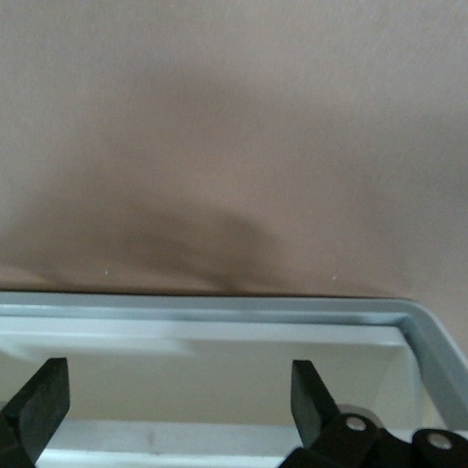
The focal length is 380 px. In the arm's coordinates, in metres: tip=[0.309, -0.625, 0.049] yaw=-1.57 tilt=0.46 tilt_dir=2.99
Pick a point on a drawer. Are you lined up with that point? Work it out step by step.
Drawer: at (173, 335)
Spot straight below the gripper: (187, 333)
Offset right in the image: about -0.007 m
Offset up in the image: about 0.000 m
Image right, in the arm's axes = (cos(yaw), sin(yaw)) = (cos(-1.57), sin(-1.57)) = (0.001, -1.000)
Image up, in the arm's axes = (-sin(yaw), cos(yaw)) = (1.000, 0.001)
Move = offset right * image right + offset up * image up = -0.007 * (0.001, -1.000) + 0.000 * (1.000, 0.001) = (0.000, 0.007) m
New position = tip + move = (0.309, -0.625) + (0.000, 0.007) = (0.309, -0.618) m
Distance to move = sqrt(0.000^2 + 0.007^2) = 0.007 m
Lined up (within 0.02 m)? 0.007 < 0.02, so yes
